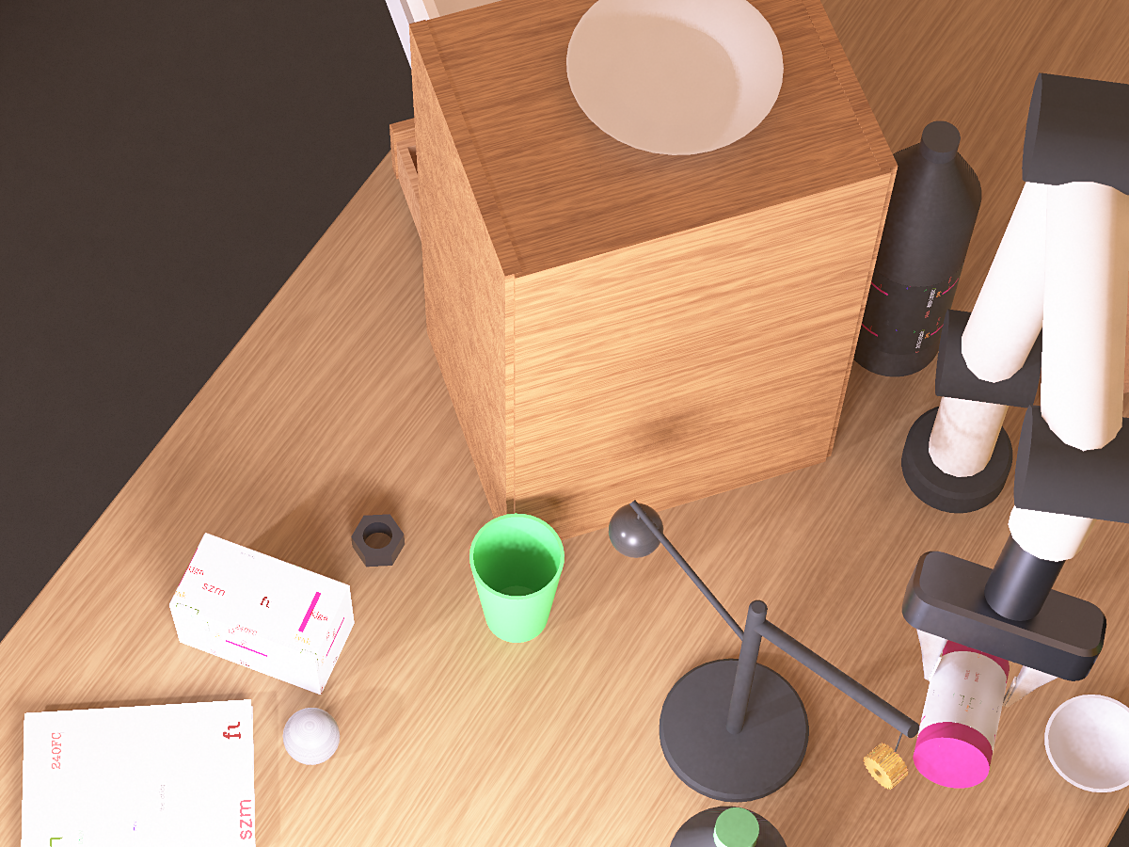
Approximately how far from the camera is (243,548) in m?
2.17

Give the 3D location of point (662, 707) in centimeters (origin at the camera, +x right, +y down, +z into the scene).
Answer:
(8.0, 23.2, 218.2)

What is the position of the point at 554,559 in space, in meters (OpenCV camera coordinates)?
(-0.008, 0.110, 2.159)

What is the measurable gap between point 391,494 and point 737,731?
0.36 m

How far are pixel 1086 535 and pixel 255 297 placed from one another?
58.46 inches

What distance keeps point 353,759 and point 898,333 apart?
58.5cm

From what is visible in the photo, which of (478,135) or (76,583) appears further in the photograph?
(76,583)

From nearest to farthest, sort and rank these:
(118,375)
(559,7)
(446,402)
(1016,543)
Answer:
(1016,543) < (559,7) < (446,402) < (118,375)

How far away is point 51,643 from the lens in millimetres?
2211

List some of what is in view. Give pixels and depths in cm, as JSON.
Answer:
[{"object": "bottle", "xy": [961, 717], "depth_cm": 191.2}, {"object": "gear", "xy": [885, 766], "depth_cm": 191.1}]

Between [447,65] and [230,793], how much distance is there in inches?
24.37

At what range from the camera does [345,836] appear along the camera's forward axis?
2138 mm

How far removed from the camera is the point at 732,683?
86.20 inches

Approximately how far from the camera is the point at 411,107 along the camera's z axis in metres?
3.22

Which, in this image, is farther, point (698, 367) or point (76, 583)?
point (76, 583)

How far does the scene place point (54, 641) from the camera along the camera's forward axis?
2.21 metres

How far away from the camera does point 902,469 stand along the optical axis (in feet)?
7.52

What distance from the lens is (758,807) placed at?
7.069 ft
